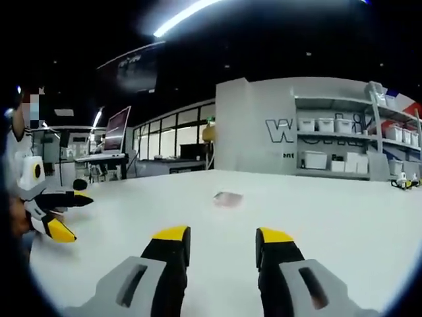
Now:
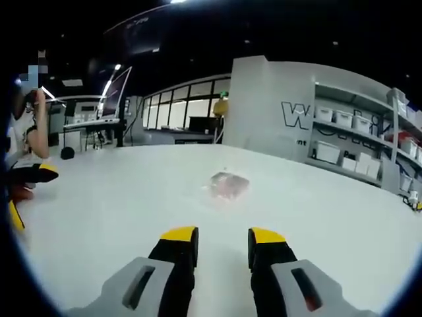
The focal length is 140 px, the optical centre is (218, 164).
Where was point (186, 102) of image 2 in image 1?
[175, 130]
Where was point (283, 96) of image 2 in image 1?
[266, 114]
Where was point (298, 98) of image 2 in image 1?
[280, 113]
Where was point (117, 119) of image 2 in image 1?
[123, 154]
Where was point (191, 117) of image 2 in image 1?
[181, 145]
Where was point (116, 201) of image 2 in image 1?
[147, 219]
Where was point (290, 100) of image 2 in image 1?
[274, 117]
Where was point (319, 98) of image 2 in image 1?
[300, 110]
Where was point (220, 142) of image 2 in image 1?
[212, 167]
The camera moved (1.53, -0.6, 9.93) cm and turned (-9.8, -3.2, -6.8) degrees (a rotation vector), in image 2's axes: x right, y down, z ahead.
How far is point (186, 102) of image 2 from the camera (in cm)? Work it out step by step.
In image 1: (175, 130)
Lens distortion: too large to triangulate
Depth by eye ≈ 419.5 cm
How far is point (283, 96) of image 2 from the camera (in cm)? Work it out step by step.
In image 1: (266, 114)
Lens distortion: too large to triangulate
Depth by eye ≈ 220.7 cm
